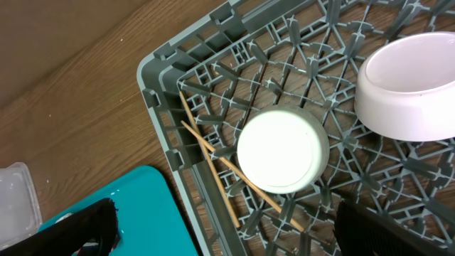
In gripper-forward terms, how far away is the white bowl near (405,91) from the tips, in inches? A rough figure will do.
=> 5 inches.
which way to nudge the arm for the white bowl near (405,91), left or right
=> Right.
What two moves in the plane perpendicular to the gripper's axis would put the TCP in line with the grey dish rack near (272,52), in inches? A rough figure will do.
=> 3 inches right and 1 inch up.
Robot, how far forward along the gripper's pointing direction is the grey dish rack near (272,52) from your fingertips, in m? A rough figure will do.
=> 0.30 meters.
